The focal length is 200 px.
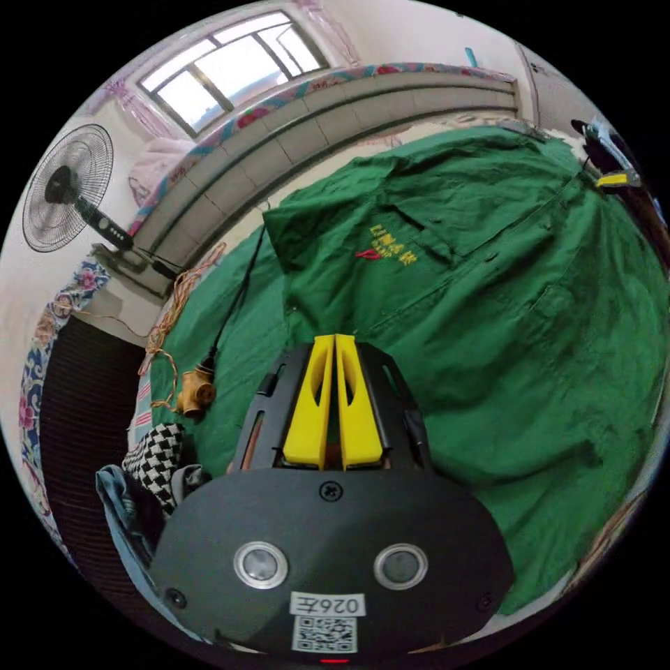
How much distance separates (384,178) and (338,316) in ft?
1.035

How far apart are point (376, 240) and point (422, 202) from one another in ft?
0.421

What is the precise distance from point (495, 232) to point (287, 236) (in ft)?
1.110

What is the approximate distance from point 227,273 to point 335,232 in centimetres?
29.3

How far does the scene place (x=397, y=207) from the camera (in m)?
0.282

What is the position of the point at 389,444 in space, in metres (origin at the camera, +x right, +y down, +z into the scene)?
(0.019, 0.038, 0.064)

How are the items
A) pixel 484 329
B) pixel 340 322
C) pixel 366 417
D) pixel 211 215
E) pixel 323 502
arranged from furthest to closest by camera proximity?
pixel 211 215
pixel 340 322
pixel 484 329
pixel 366 417
pixel 323 502

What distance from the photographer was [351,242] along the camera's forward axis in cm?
27.9

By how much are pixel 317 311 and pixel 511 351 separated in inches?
9.13

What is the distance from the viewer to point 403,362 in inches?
7.75

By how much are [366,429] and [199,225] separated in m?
1.294

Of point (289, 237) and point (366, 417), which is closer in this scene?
point (366, 417)

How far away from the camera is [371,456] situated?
0.203 feet

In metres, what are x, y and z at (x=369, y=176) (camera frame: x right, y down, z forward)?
(0.068, -0.358, 0.335)

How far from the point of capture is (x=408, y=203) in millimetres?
281

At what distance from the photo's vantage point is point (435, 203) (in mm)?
271

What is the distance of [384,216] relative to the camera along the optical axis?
28.2 cm

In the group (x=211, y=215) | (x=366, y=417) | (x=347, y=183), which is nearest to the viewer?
(x=366, y=417)

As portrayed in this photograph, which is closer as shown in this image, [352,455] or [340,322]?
[352,455]

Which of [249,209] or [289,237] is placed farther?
[249,209]

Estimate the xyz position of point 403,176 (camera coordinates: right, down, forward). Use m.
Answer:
(0.127, -0.322, 0.290)

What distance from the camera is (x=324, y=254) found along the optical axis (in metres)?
0.288

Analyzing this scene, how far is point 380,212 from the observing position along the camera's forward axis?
0.285 metres
